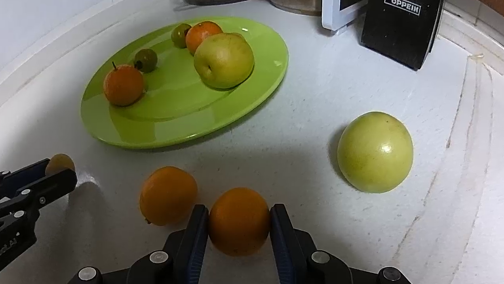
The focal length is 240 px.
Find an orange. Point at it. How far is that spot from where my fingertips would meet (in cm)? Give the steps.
Where the fingertips would meet: pixel (240, 212), depth ≈ 12.9 cm
Orange: pixel (239, 220), depth ≈ 10.7 cm
Forward = object depth - fingertip depth = 10.7 - 12.9 = -2.2 cm
Right of the fingertips ≈ -0.1 cm
Down from the fingertips ≈ -0.2 cm
Distance = √(forward² + right² + down²) = √((-2.2)² + (-0.1)² + (-0.2)²) = 2.2 cm
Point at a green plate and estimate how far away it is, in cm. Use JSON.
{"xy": [155, 130], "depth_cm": 18.0}
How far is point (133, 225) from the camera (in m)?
0.148
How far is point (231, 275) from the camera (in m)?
0.122
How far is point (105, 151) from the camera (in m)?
0.194
